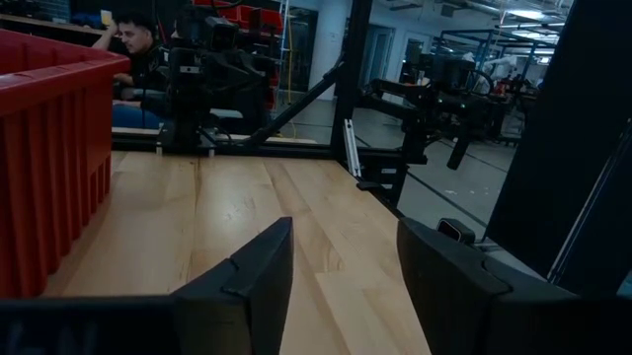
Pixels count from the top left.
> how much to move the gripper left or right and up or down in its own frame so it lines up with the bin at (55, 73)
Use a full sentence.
In the tool frame, pointing the fingers straight at the bin at (55, 73) calls for a shift of 0.216 m to the left and 0.050 m up.
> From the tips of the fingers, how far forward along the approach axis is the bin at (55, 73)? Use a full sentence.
For the fingertips to be even with the bin at (55, 73), the arm must advance 0.164 m.
